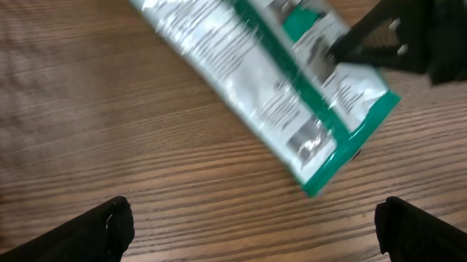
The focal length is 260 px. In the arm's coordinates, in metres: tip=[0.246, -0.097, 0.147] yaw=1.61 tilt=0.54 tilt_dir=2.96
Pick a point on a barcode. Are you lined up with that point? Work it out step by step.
Barcode: pixel (310, 138)
Going straight down, the gripper lands at: (235, 164)
Error right in the image ≈ 0.070 m
Error up in the image ≈ 0.025 m
Image right, in the arm's axes = (cos(yaw), sin(yaw)) = (cos(1.61), sin(1.61)) = (-0.039, 0.999)
Image up, in the arm's axes = (-sin(yaw), cos(yaw)) = (-0.999, -0.039)
Move = error right * image right + error up * image up = 0.070 * (-0.039, 0.999) + 0.025 * (-0.999, -0.039) = (-0.028, 0.069) m
Target = tip + move = (0.246, -0.097) + (-0.028, 0.069) = (0.218, -0.028) m
Length of the move = sqrt((-0.028)^2 + 0.069^2) = 0.074 m
Lined up (within 0.02 m)? 0.074 >= 0.02, so no
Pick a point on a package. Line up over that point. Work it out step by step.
Package: pixel (251, 25)
Going straight down, the gripper lands at: (235, 164)
Error right in the image ≈ 0.011 m
Error up in the image ≈ 0.128 m
Image right, in the arm's axes = (cos(yaw), sin(yaw)) = (cos(1.61), sin(1.61)) = (-0.039, 0.999)
Image up, in the arm's axes = (-sin(yaw), cos(yaw)) = (-0.999, -0.039)
Move = error right * image right + error up * image up = 0.011 * (-0.039, 0.999) + 0.128 * (-0.999, -0.039) = (-0.128, 0.006) m
Target = tip + move = (0.246, -0.097) + (-0.128, 0.006) = (0.118, -0.091) m
Length of the move = sqrt((-0.128)^2 + 0.006^2) = 0.128 m
Already lined up (within 0.02 m)? 0.128 >= 0.02, so no
